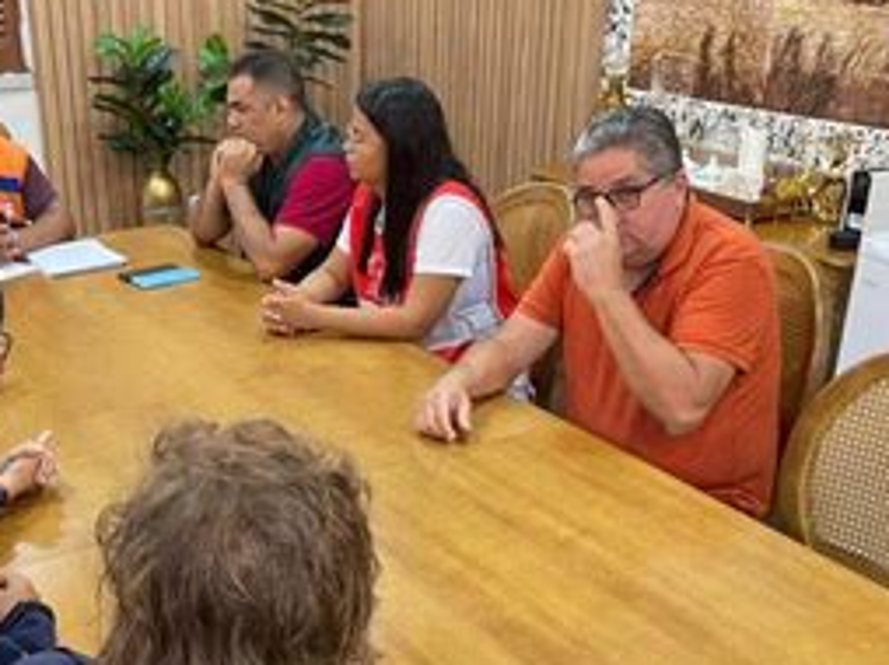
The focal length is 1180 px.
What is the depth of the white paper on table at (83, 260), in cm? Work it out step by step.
Edge pixels: (30, 264), (116, 250)
Physical size ≈ 22.7 cm
Size in the image = √((116 - 30)² + (264 - 250)²) = 87 px
Depth = focal length × physical size / size in the image = 1180 × 22.7 / 87 = 307.9 cm
